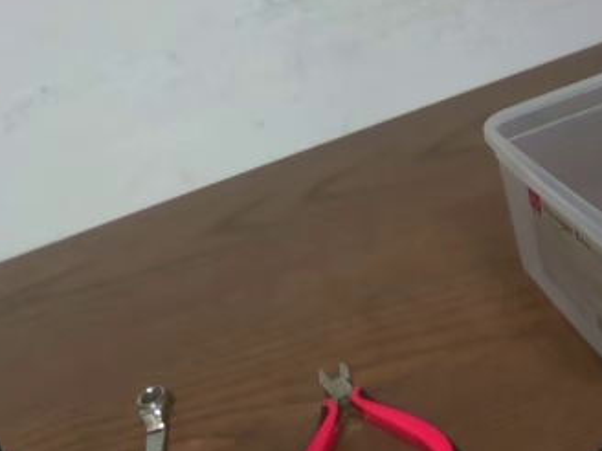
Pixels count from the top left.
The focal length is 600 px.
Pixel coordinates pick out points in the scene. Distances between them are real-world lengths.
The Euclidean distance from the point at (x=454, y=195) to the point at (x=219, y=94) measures twenty-five centimetres.
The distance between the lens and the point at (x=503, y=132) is thirty-two centimetres.
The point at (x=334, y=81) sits fifty-nine centimetres from the camera.
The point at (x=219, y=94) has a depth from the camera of fifty-eight centimetres.
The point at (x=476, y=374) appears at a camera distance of thirty-one centimetres.
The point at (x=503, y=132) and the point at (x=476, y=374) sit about thirteen centimetres from each other.
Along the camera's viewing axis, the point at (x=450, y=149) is fifty-four centimetres out.
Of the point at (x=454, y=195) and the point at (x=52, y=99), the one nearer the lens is the point at (x=454, y=195).
